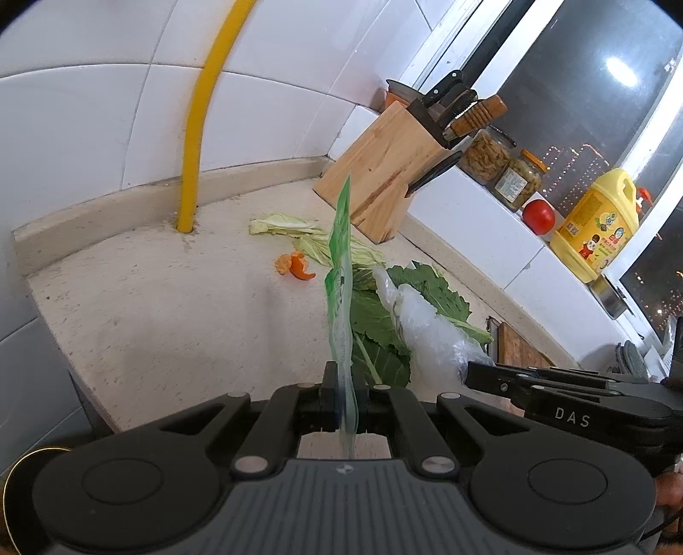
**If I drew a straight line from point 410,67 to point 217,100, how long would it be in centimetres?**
50.5

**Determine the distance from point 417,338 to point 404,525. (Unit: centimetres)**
19.3

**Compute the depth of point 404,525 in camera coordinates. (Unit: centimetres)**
4.2

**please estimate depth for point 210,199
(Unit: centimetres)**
36.6

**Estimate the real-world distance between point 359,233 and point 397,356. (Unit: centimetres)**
26.9

